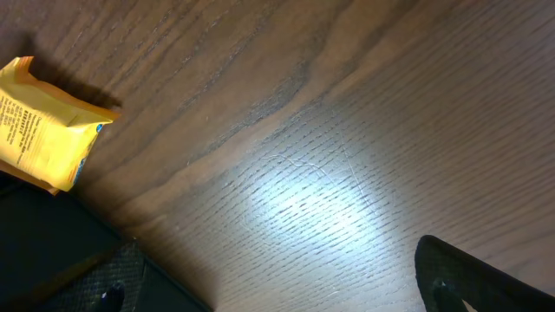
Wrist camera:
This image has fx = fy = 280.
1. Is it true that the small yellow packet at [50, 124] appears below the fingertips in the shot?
No.
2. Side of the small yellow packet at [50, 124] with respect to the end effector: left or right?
Easy: left.
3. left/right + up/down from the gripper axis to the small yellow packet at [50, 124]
Shift 0.122 meters left and 0.023 meters up.
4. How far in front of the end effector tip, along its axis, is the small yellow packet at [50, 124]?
Around 0.071 meters to go.
